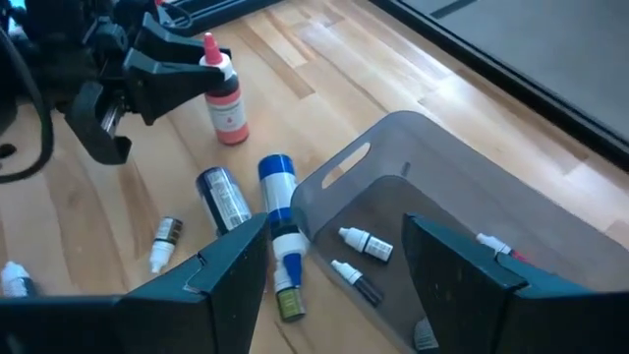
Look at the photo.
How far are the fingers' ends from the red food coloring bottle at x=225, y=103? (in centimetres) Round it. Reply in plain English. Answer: The red food coloring bottle at x=225, y=103 sits 23 cm from the gripper's fingertips.
